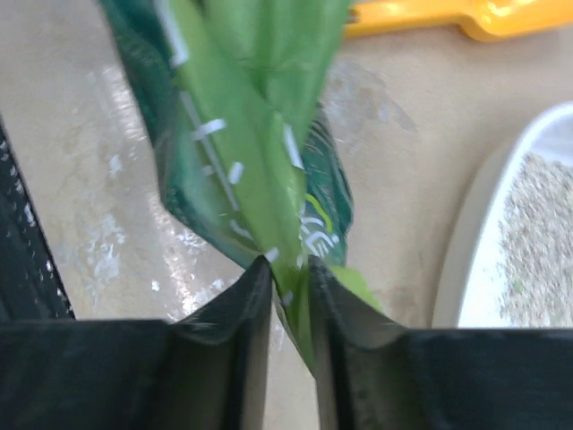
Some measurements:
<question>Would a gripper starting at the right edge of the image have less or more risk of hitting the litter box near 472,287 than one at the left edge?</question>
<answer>more</answer>
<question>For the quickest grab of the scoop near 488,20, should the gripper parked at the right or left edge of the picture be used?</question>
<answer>right</answer>
